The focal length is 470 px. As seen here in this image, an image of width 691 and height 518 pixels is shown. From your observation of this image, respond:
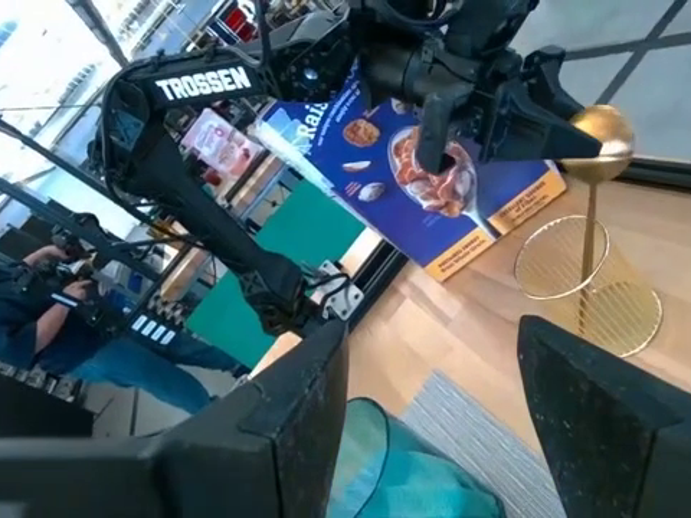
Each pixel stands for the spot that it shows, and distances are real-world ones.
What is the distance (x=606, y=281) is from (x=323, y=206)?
163.8 centimetres

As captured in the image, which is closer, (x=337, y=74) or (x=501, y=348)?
(x=337, y=74)

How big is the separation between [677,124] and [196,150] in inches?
76.14

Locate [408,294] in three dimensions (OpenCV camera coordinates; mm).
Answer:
(91, 51, 670)

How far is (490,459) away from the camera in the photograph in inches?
16.32

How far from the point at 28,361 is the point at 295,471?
88.37 inches

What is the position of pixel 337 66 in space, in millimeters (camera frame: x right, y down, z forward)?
(-6, -158, 385)

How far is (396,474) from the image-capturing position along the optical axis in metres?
0.30

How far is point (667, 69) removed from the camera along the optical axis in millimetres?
1770

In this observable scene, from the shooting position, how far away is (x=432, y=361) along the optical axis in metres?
0.55

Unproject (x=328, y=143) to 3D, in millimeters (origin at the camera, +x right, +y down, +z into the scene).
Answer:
(-16, -123, 502)

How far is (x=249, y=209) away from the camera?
2040 millimetres

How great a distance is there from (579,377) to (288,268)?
0.61 metres

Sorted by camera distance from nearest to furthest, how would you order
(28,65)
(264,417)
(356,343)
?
(264,417), (356,343), (28,65)

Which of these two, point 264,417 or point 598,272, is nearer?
point 264,417

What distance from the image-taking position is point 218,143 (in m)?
2.17

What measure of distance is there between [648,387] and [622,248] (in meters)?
0.43

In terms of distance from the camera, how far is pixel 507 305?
50.9cm

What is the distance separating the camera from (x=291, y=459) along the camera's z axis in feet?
0.21

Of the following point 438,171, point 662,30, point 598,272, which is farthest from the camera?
point 662,30

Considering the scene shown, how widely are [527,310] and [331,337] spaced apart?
0.44 meters

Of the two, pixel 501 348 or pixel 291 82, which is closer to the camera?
pixel 291 82

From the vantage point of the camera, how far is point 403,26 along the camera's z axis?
353mm
